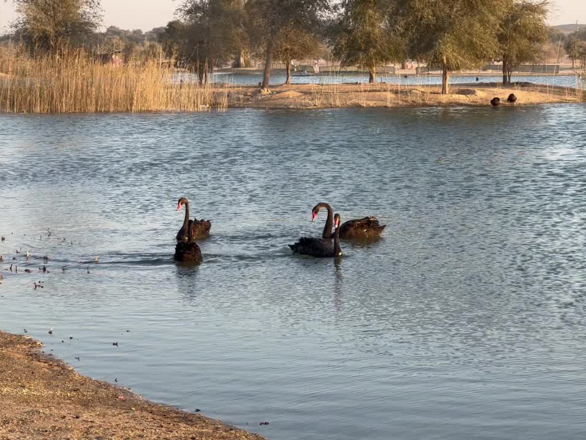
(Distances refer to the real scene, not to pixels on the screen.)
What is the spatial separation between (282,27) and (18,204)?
39570mm

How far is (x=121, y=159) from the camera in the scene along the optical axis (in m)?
29.3

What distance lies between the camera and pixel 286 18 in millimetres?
58312

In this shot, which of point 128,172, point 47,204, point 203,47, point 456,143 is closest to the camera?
point 47,204

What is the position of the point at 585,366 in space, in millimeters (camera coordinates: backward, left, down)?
(-9435, -2864, 1440)

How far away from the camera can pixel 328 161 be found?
28607 millimetres

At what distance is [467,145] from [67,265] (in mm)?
20649

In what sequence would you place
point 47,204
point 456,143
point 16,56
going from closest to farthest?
1. point 47,204
2. point 456,143
3. point 16,56

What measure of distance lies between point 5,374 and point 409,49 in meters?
50.7

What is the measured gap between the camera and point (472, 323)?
11222 mm

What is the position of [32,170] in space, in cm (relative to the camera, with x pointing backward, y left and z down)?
(-2712, 724, -138)

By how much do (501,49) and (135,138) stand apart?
105 feet

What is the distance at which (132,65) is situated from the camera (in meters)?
45.2

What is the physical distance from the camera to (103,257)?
1513cm

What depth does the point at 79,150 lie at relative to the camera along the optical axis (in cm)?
3166

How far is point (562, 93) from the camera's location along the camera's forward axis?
56042mm

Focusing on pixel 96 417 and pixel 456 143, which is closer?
pixel 96 417

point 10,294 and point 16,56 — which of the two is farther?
point 16,56

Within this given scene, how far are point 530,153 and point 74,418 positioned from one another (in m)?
24.5

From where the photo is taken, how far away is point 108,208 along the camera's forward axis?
804 inches

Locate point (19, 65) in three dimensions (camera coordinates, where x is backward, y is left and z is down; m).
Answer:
(-43.78, 12.26, -6.91)

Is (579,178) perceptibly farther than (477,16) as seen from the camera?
No

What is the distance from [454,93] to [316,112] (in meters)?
10.1
